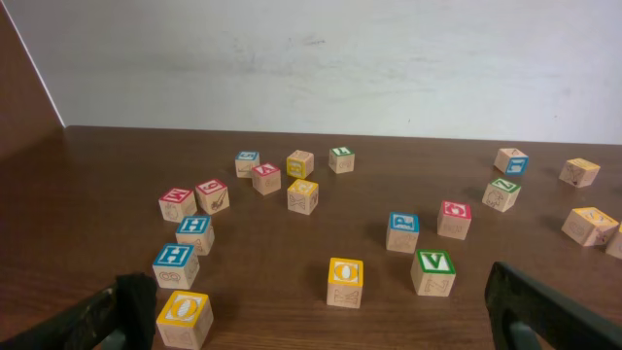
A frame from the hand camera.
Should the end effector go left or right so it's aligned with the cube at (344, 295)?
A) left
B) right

B

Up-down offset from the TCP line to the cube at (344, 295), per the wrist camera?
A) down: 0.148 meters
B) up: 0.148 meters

A

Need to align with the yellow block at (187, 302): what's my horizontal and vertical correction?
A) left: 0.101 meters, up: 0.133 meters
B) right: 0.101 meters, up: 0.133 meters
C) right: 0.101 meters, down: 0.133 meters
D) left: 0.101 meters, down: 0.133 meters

D

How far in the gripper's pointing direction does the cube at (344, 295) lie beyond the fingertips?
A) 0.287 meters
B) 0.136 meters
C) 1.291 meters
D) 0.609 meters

B

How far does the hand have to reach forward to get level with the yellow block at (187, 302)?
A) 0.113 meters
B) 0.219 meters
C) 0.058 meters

A

